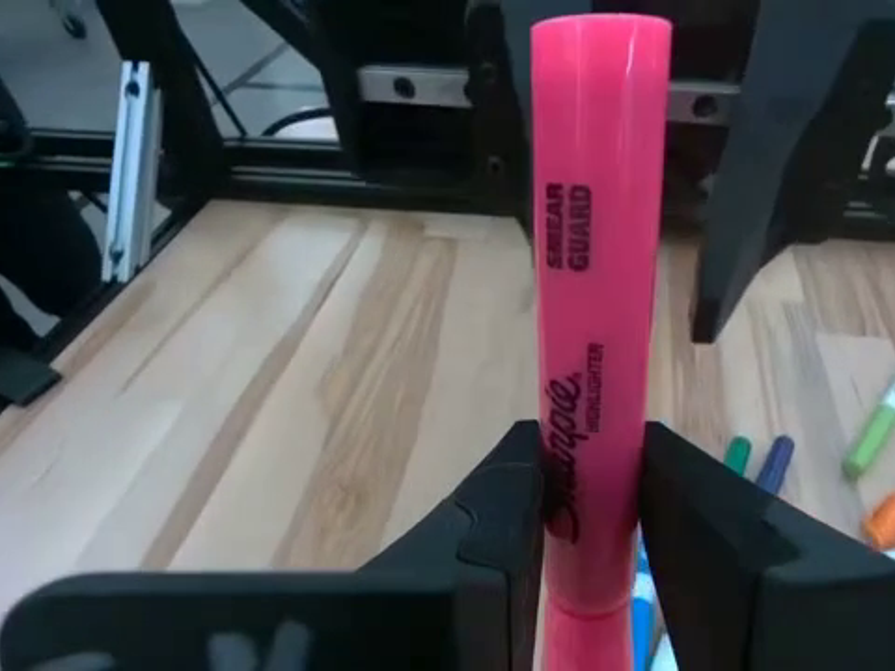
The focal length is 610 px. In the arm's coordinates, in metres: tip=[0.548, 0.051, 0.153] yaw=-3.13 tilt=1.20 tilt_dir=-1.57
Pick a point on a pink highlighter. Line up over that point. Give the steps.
Pink highlighter: at (599, 280)
Going straight down, the gripper lands at: (589, 440)
Error right in the picture ≈ -0.003 m
Error up in the picture ≈ -0.004 m
Picture right, in the arm's axes = (cos(yaw), sin(yaw)) = (cos(-3.13), sin(-3.13)) = (-1.000, -0.012)
Picture up, in the arm's axes = (-sin(yaw), cos(yaw)) = (0.012, -1.000)
Move = error right · picture right + error up · picture up = -0.003 · (-1.000, -0.012) + (-0.004) · (0.012, -1.000) = (0.003, 0.004) m
Target = tip + move = (0.548, 0.051) + (0.003, 0.004) = (0.551, 0.055) m
Distance to move = √(0.003² + 0.004²) = 0.005 m
Already lined up (within 0.02 m)? 0.005 < 0.02, so yes
